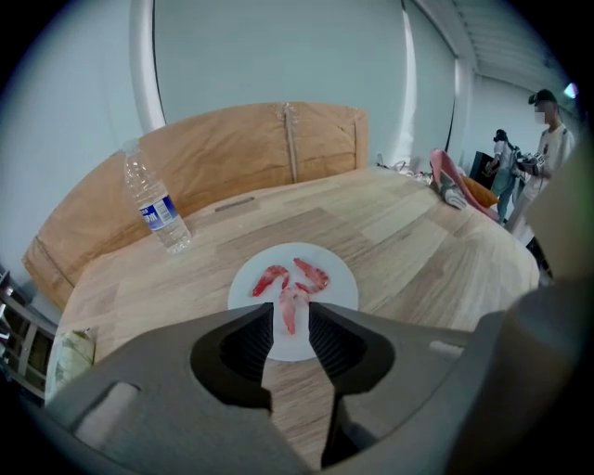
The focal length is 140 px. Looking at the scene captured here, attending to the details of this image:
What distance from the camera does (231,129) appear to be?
316mm

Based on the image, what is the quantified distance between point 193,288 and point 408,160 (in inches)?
69.18

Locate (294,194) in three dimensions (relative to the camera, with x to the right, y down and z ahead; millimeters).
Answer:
(-6, -117, 382)

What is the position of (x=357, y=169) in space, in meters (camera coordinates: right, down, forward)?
(0.271, -0.298, 0.559)

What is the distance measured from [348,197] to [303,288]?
278 millimetres

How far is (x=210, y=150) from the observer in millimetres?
320

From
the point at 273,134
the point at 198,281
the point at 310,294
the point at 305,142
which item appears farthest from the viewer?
the point at 305,142

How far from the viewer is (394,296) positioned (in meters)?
0.141

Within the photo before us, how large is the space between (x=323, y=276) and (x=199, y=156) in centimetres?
43.4

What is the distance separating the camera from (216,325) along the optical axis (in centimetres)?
6.1

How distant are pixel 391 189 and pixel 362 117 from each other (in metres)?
0.376

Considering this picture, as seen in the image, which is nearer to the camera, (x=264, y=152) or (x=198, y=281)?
(x=198, y=281)

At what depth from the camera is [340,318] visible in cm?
7.2

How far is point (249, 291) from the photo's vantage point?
160 millimetres

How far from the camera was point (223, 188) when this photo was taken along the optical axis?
0.395 m

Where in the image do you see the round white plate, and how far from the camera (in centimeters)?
[339,283], 16.1 centimeters

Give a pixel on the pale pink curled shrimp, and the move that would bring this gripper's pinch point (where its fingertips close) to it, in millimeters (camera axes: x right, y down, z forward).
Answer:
(292, 295), offset (-13, 15, 45)

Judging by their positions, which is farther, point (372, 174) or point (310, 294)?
point (372, 174)

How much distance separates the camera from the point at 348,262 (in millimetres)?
190
